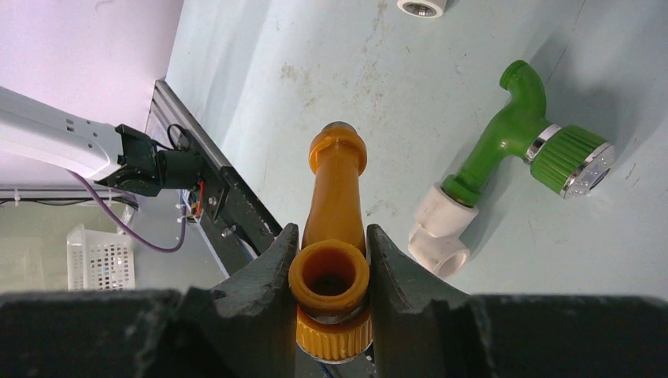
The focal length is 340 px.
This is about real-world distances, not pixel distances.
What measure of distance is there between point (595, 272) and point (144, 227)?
84.0cm

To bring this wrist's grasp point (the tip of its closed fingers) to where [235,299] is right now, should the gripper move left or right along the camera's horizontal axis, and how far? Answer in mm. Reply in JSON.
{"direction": "left", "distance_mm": 20}

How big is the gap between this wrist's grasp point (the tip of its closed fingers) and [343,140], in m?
0.040

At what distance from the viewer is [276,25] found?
0.435m

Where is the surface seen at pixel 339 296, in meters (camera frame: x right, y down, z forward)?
(0.001, 0.030, 0.094)

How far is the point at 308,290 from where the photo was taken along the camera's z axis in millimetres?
94

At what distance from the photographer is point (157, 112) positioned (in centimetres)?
73.7

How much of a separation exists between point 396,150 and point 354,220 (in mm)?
196

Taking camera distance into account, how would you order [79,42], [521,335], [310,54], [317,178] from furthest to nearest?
[79,42]
[310,54]
[317,178]
[521,335]

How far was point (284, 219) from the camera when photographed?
417mm

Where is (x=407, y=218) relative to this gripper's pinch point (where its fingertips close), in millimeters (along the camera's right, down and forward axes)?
(62, 8, 147)

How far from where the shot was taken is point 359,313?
4.13 inches

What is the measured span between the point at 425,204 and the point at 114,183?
42.0 cm

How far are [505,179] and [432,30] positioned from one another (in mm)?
138

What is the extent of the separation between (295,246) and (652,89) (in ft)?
0.710

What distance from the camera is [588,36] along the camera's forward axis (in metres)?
0.207

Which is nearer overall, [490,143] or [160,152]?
[490,143]

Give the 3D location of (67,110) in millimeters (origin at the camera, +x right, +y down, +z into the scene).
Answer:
(-544, -159, 676)

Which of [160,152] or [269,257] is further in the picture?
[160,152]

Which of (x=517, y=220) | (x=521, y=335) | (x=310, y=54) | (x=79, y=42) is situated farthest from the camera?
(x=79, y=42)

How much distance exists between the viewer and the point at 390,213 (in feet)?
1.015

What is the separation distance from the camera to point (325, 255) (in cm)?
10.3

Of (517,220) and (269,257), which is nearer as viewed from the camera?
(269,257)

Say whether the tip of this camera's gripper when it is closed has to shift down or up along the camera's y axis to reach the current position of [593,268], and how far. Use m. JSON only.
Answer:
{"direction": "down", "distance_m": 0.031}

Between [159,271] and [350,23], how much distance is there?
636mm

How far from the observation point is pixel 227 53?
1.722ft

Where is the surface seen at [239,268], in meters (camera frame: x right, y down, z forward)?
(-0.137, 0.112, 0.480)
